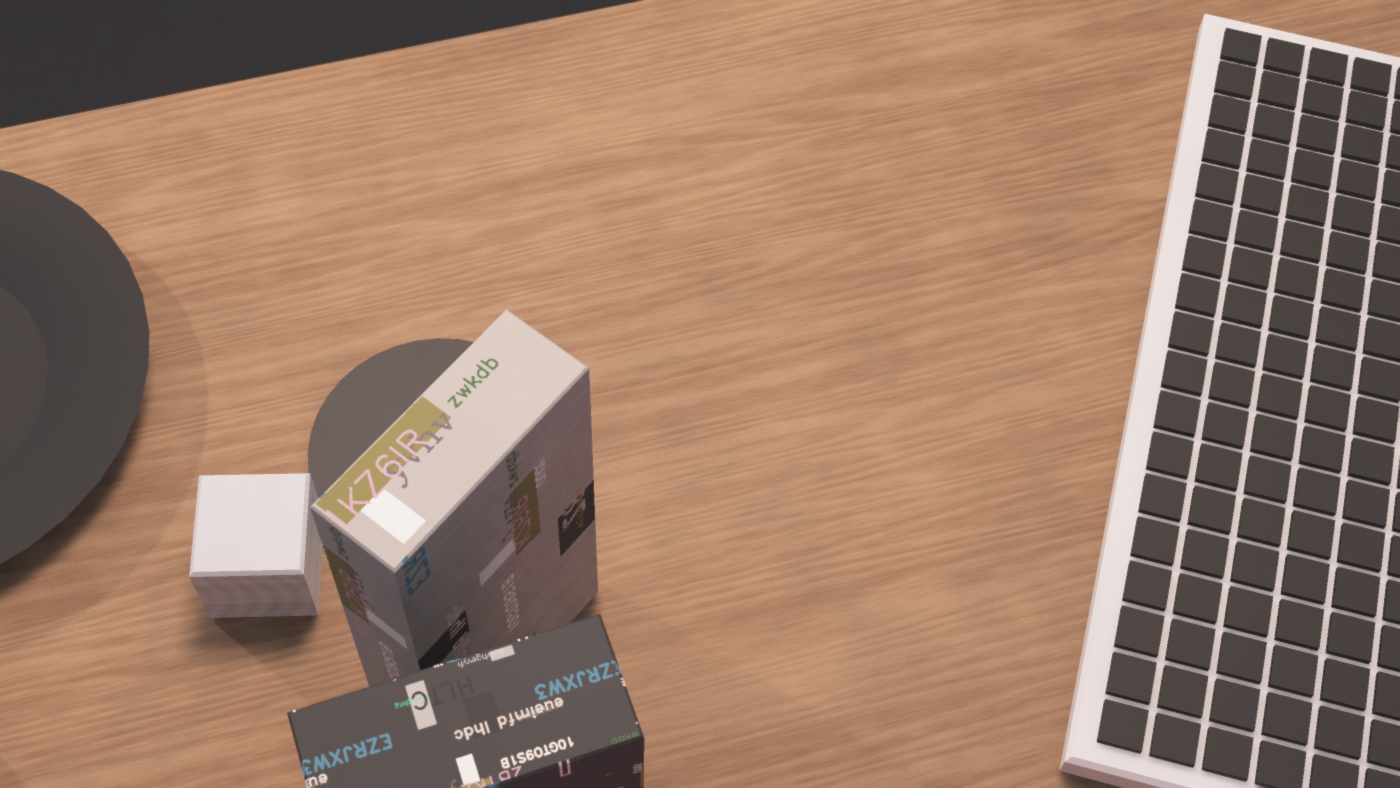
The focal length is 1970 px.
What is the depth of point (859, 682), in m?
0.73
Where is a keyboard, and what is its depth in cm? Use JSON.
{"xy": [1260, 443], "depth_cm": 76.4}
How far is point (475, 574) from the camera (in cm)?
61.8
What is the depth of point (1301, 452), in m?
0.76
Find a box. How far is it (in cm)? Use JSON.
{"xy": [469, 509], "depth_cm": 58.1}
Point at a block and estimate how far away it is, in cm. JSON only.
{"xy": [256, 546], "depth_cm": 70.5}
